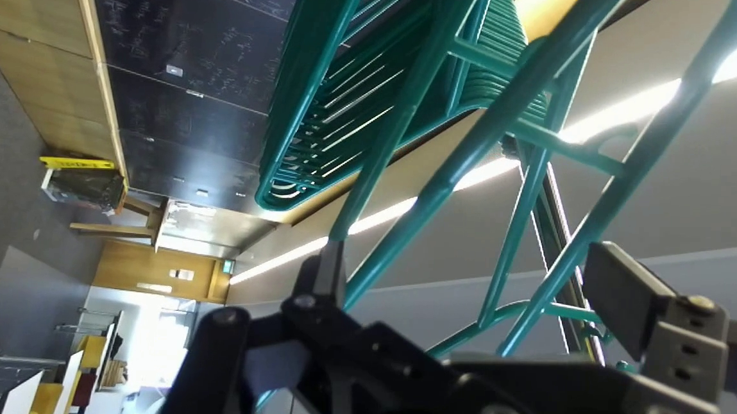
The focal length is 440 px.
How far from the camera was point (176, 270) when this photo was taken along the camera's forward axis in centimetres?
733.1

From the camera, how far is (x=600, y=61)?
1.900 metres

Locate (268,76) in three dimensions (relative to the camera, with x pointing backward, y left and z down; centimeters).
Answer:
(-262.3, 59.6, -78.1)

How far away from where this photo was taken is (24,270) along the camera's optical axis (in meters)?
4.428

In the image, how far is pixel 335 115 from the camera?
499mm

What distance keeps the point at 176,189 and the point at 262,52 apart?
3009 millimetres

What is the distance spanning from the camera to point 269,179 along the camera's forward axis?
44.0cm

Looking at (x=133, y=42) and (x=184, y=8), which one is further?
(x=133, y=42)

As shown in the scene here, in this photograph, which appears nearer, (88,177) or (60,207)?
(88,177)

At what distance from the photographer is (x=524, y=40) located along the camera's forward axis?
0.443 m

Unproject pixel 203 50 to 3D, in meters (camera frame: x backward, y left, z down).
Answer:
(-2.452, 0.917, -0.875)

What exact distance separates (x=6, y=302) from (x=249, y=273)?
3395mm

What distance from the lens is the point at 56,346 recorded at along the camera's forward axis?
6.502 metres

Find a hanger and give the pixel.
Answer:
(443,175)

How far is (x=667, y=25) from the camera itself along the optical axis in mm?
1661

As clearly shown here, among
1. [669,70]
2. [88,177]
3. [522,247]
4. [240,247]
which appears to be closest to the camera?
[669,70]

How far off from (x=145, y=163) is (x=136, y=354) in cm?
418.7

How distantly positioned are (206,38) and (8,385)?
408.8 centimetres
